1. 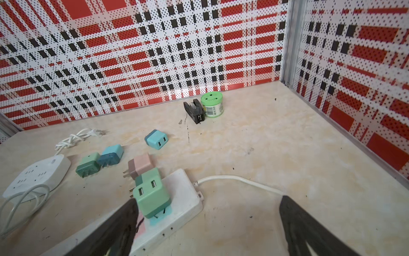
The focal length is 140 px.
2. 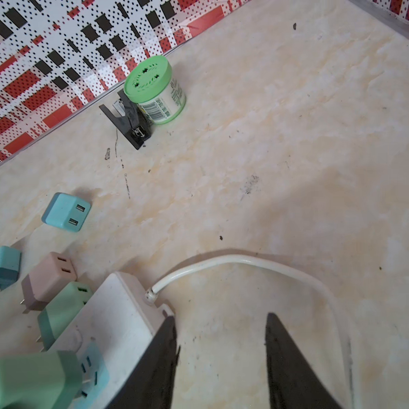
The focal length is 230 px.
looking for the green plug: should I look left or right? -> left
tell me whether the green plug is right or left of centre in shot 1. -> left
